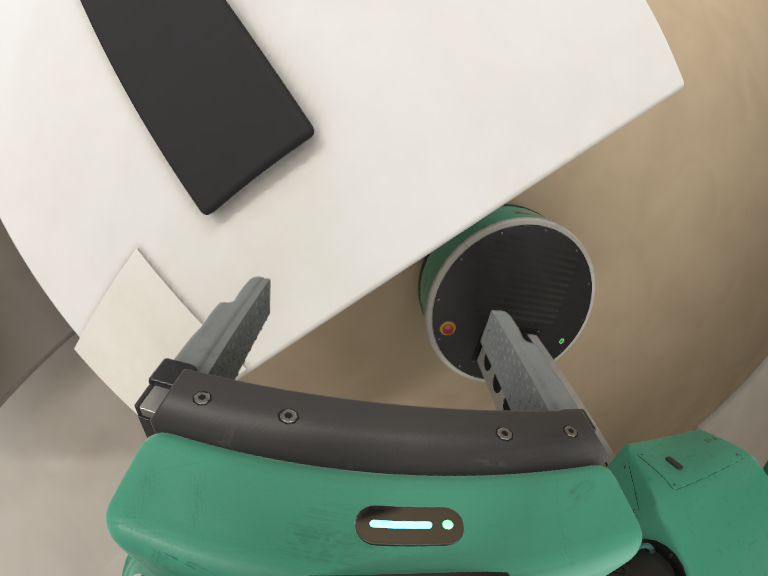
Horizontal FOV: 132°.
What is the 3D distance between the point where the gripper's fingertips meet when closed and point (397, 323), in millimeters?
1124

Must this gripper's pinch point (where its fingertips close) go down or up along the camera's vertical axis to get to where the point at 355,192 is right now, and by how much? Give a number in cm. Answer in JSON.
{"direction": "up", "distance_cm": 10.9}

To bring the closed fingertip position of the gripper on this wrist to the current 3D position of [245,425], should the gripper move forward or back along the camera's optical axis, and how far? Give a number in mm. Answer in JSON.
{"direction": "back", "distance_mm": 102}

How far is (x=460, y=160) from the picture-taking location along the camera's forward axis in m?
0.317

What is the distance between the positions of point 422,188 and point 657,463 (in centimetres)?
44.7

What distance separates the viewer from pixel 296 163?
12.41 inches

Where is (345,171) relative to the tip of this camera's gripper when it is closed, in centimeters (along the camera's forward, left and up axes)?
(15.6, 3.7, 12.9)

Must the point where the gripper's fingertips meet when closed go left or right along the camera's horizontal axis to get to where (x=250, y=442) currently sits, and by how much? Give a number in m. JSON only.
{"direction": "left", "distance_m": 0.025}

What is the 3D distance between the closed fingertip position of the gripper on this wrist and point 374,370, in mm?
1259

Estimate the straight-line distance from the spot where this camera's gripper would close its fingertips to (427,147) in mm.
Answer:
216

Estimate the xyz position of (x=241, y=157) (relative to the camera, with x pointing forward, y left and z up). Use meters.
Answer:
(0.289, 0.139, 0.128)

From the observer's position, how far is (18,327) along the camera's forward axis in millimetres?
556

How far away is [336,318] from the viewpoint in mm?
1266

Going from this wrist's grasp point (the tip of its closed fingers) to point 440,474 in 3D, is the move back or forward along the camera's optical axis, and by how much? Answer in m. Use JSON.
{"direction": "back", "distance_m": 0.103}

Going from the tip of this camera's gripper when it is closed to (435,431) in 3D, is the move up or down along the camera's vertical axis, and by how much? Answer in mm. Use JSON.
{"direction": "down", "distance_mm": 20}

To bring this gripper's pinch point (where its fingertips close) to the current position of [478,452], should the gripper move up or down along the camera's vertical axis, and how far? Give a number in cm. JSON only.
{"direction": "down", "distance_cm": 2.4}

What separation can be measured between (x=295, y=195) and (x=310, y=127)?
0.075 metres

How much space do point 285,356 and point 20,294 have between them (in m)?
1.074

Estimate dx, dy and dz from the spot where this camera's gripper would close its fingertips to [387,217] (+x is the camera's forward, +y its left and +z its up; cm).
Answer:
(17.8, -0.5, 8.5)

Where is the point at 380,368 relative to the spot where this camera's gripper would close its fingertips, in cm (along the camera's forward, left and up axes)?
(120.8, 1.3, -32.6)
